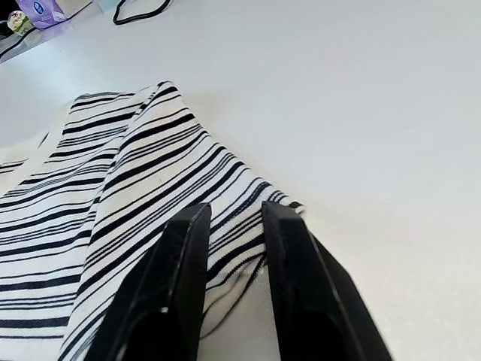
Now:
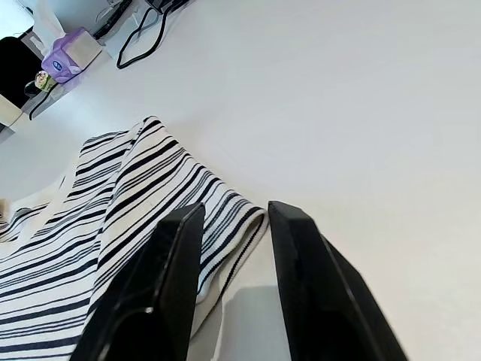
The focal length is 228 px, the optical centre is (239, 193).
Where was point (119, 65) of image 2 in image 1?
[116, 21]
